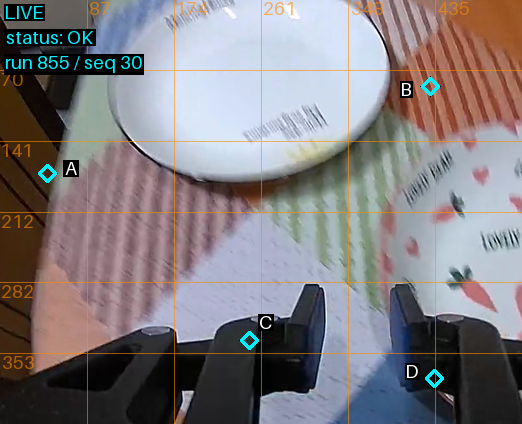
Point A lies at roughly 61.7 cm from the camera.
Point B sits 36.7 cm from the camera.
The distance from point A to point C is 59.4 cm.
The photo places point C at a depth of 9.9 cm.
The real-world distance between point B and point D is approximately 31.3 cm.
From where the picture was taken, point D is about 10.1 cm away.
